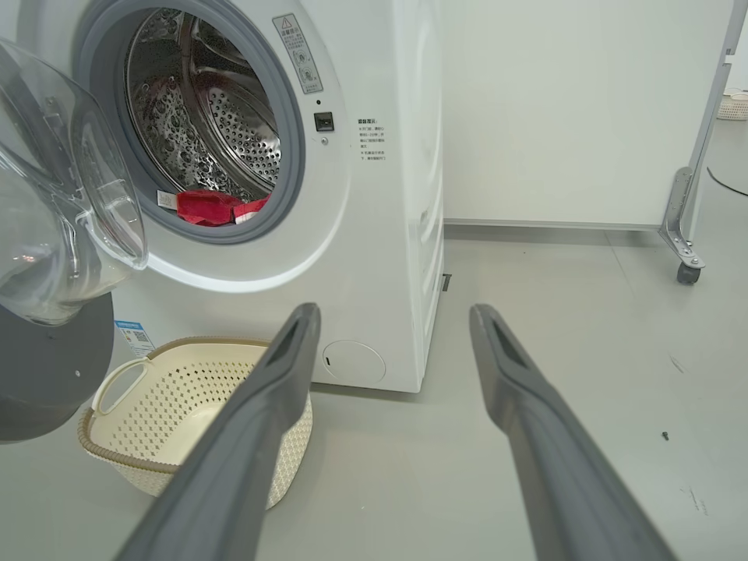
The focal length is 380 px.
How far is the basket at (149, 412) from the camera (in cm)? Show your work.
True span ≈ 24.2 cm
Opposite edges: (112, 463), (205, 337)
Span in the image = √((205 − 112)² + (463 − 337)²) = 157 px
Distance from the camera = focal length × true span ÷ span in the image = 380 × 24.2 ÷ 157 = 58.6 cm
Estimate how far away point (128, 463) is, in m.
0.469
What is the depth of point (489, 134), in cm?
98.4
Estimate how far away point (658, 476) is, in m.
0.517
